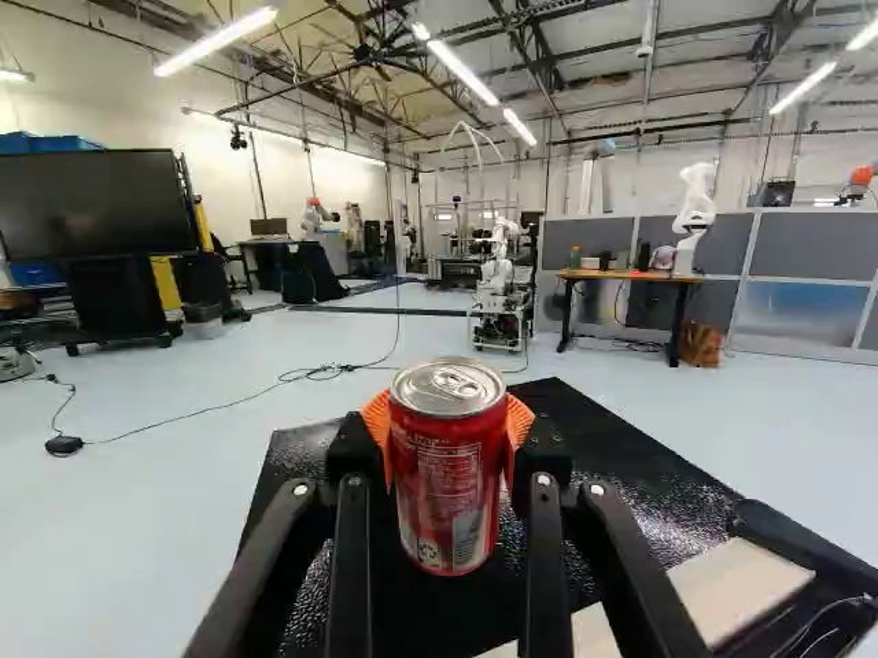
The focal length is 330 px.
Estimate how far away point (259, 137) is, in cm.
592.7
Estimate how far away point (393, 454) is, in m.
0.155
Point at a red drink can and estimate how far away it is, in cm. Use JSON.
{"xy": [447, 480], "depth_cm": 14.9}
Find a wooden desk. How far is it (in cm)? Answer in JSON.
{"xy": [631, 276], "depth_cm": 273.8}
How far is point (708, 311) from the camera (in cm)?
302.1
